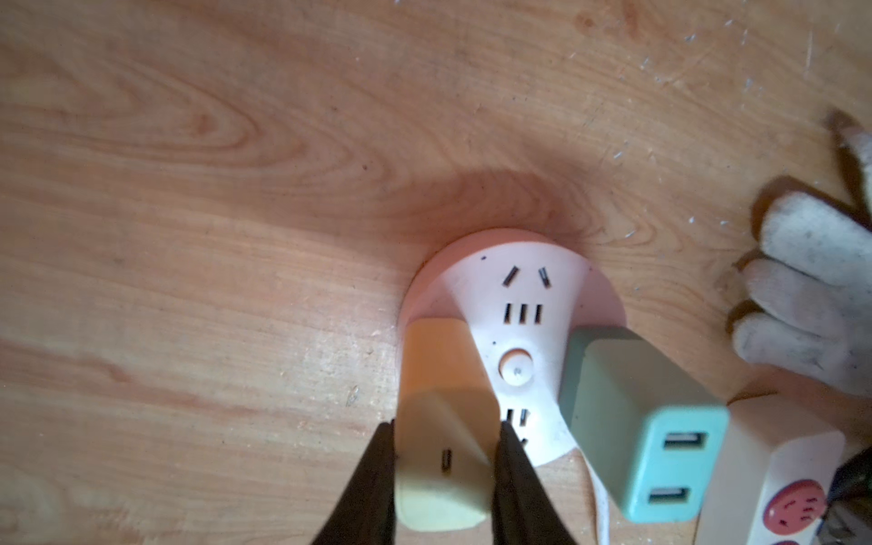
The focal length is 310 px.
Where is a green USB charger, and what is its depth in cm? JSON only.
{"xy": [646, 423], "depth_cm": 9.4}
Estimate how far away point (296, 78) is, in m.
0.12
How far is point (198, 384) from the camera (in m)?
0.14
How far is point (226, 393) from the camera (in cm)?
14.7
